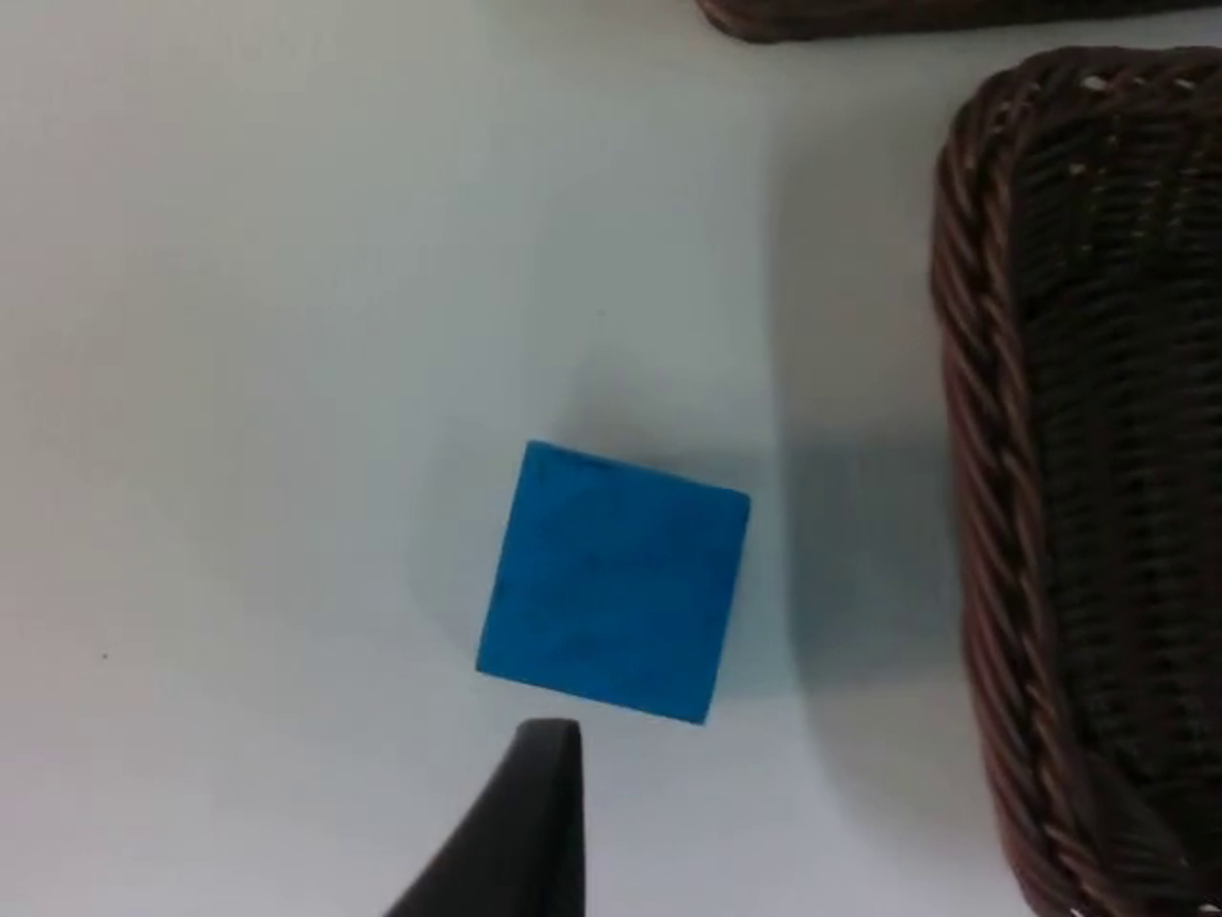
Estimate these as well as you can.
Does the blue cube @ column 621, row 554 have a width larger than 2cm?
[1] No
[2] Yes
[2] Yes
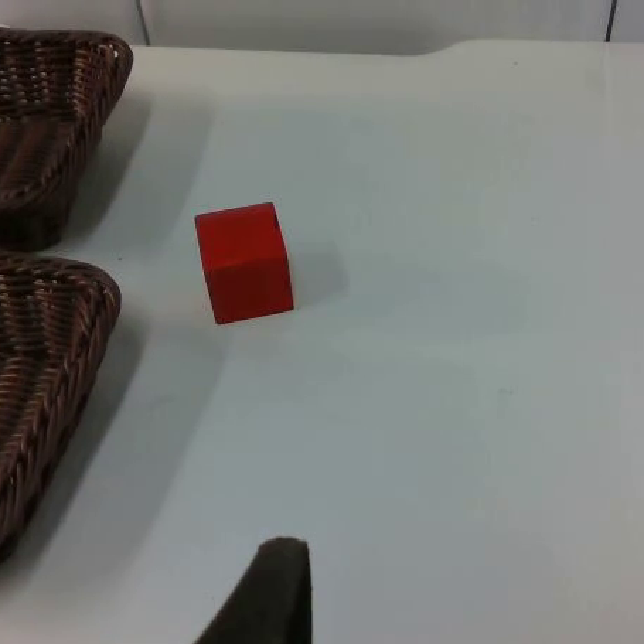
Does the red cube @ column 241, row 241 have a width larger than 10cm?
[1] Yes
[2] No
[2] No
